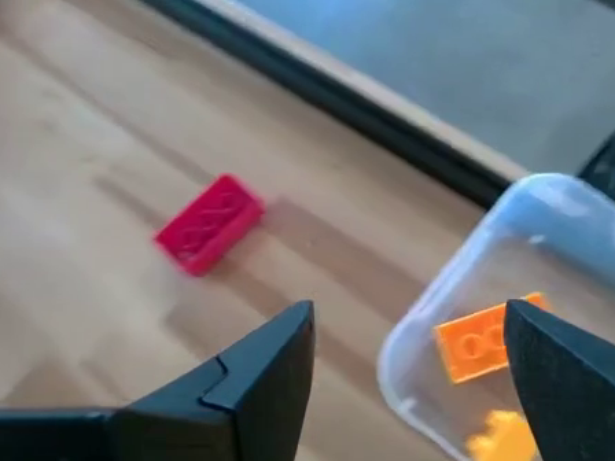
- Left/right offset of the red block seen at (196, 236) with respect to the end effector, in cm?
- 12.4 cm to the left
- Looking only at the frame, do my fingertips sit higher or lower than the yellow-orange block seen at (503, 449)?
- Higher
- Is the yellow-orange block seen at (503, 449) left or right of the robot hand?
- Right
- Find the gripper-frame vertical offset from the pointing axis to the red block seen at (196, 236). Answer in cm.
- 4.1 cm down
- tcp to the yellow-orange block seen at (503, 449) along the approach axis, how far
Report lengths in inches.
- About 2.9 in
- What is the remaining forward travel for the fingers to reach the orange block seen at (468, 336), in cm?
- About 11.8 cm
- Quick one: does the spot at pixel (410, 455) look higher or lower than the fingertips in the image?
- Lower
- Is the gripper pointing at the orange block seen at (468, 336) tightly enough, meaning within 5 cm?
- No
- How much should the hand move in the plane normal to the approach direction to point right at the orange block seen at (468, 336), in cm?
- 4.3 cm to the right and 8.0 cm down
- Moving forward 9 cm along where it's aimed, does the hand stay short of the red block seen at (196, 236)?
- Yes
